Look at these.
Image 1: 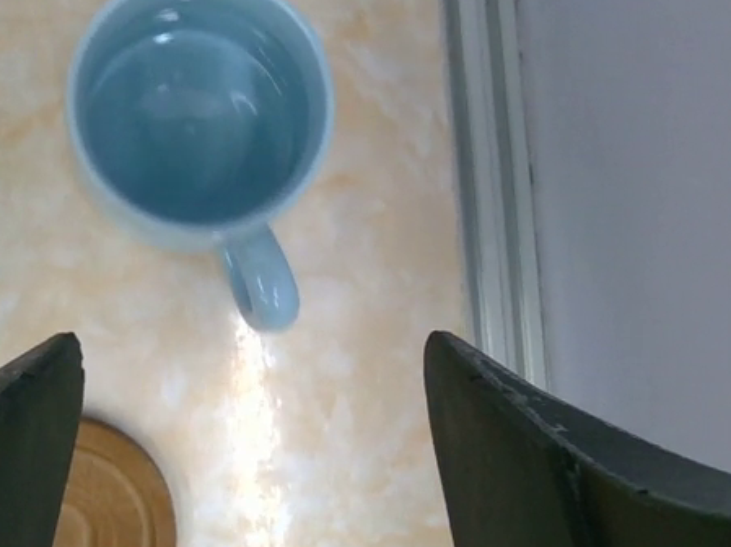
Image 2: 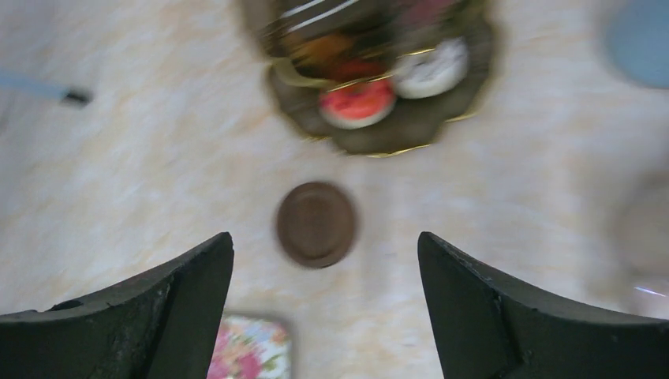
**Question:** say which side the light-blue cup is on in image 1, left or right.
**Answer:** left

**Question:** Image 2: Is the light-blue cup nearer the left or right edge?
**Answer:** right

